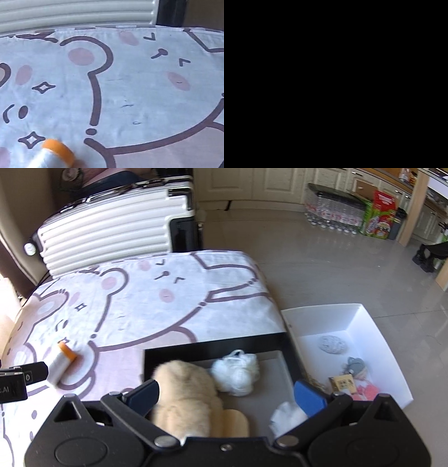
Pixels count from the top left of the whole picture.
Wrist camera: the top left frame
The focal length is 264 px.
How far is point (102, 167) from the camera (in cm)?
32.8
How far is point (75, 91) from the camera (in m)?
0.411
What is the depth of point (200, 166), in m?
0.321
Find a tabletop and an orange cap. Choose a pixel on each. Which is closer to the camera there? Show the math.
Tabletop: pixel (165, 91), depth: about 40.7 cm
Orange cap: pixel (58, 150), depth: about 29.8 cm
Depths: 29.8 < 40.7
Answer: orange cap
